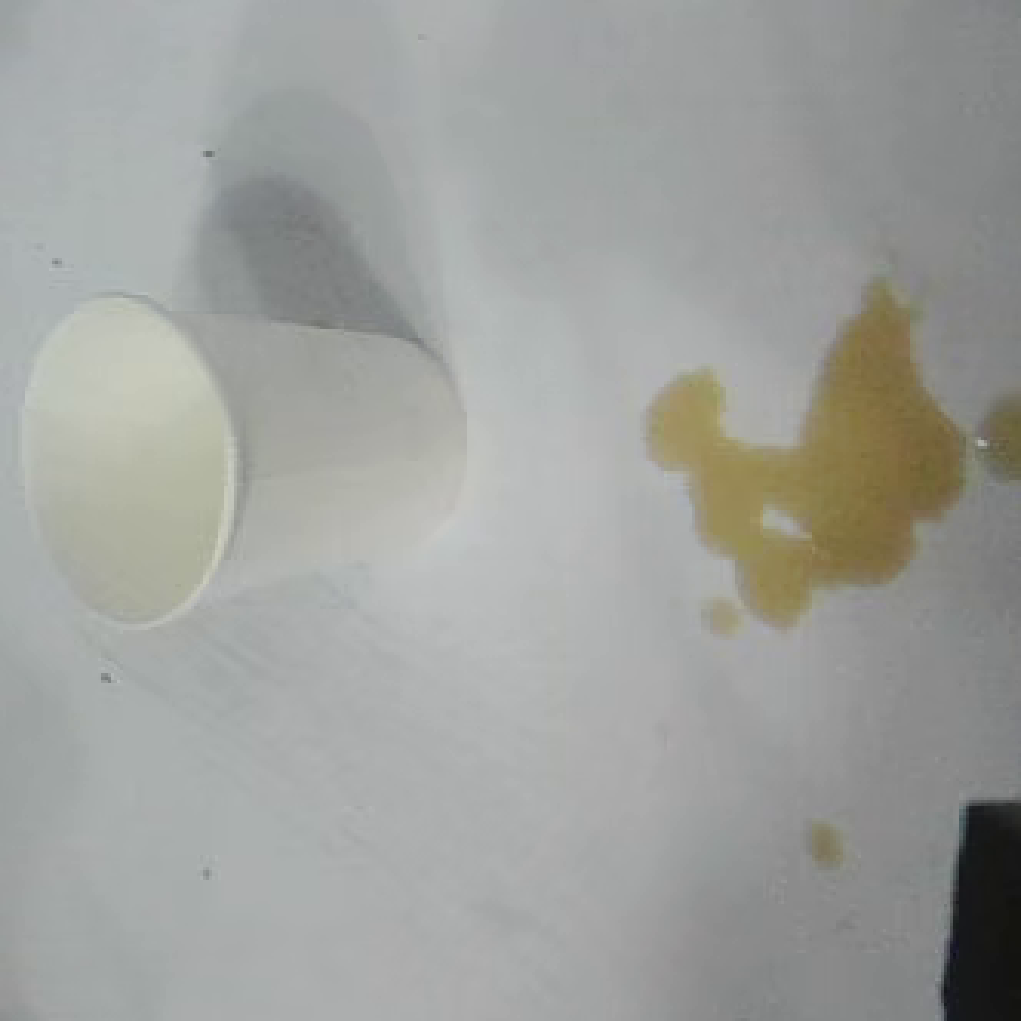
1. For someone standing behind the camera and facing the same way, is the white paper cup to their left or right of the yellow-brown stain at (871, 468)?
left
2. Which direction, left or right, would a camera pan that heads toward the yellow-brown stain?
right
